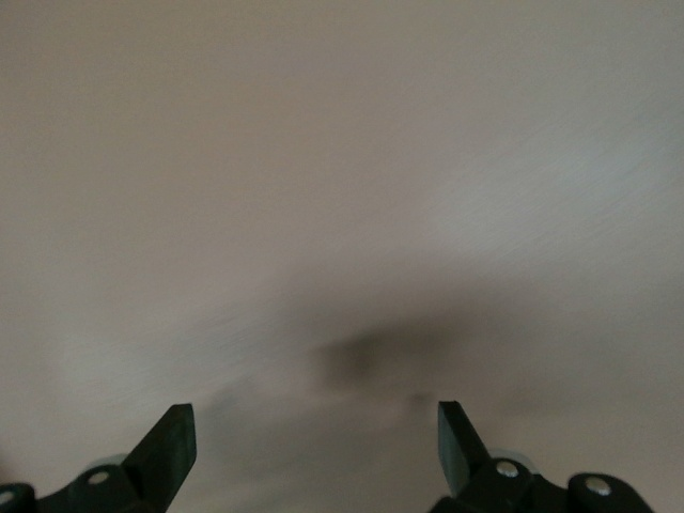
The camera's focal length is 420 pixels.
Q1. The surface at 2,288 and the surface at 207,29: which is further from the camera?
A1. That would be the surface at 2,288.

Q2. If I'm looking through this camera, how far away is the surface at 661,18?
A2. The camera is 5.9 in from the surface at 661,18.

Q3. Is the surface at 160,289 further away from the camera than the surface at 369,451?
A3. yes

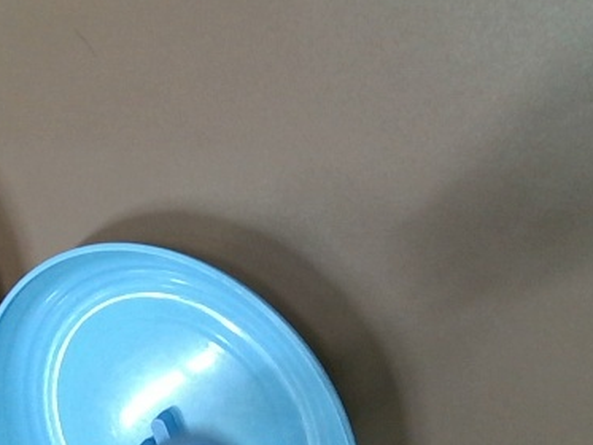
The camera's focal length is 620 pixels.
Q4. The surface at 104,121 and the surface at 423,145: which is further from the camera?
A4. That would be the surface at 104,121.

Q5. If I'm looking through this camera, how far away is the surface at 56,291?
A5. The camera is 10.8 in from the surface at 56,291.

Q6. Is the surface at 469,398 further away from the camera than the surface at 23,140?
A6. no

